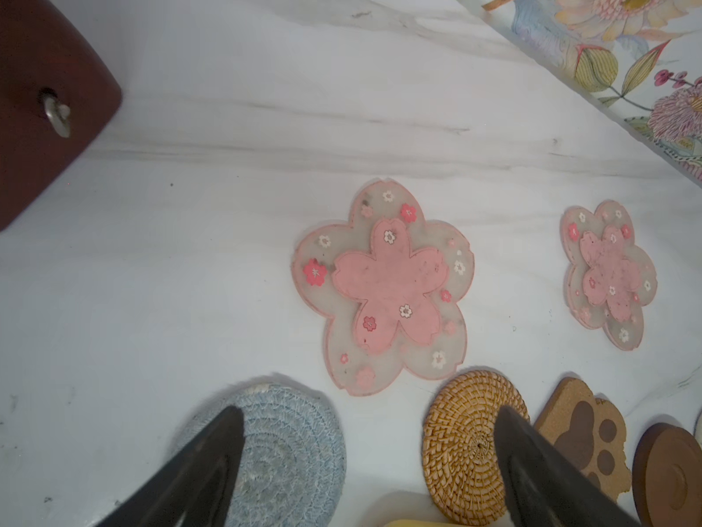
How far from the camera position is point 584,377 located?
280 mm

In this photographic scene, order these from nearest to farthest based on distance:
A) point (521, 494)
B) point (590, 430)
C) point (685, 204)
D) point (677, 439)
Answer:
point (521, 494) → point (590, 430) → point (677, 439) → point (685, 204)

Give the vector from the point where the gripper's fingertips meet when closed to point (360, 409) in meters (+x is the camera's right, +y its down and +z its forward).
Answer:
(0.002, 0.049, 0.120)

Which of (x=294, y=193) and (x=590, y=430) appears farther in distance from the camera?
(x=590, y=430)

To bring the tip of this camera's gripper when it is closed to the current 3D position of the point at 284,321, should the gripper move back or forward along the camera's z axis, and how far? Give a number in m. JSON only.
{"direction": "forward", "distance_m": 0.112}

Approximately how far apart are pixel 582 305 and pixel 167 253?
0.36 metres

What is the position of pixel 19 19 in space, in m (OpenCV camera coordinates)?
(-0.136, -0.094, 0.128)

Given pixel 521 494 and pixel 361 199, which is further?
pixel 361 199

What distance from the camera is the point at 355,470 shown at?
21.0cm

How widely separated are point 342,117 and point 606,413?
357 millimetres

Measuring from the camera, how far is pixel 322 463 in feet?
0.67

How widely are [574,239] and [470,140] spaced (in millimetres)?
150

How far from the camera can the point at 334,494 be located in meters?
0.20

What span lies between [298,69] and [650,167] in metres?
0.45

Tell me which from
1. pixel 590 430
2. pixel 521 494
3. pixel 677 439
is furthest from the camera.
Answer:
pixel 677 439

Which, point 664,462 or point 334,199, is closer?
point 334,199

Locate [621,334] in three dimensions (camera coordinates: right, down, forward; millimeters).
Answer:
(289, 71, 298)

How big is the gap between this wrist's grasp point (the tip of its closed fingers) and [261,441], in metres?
0.13

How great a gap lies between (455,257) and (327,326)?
0.403 ft

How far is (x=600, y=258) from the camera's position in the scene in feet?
1.00

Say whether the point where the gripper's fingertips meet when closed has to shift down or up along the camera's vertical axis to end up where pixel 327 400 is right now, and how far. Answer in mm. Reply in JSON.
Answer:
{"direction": "down", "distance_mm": 41}

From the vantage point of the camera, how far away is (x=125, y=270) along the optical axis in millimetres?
186

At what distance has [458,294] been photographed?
0.816ft

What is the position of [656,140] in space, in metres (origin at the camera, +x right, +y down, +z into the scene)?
(0.442, -0.166, 0.396)

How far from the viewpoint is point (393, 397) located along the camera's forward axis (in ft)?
0.73

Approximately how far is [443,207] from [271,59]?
0.18 meters

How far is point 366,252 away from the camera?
22.9 cm
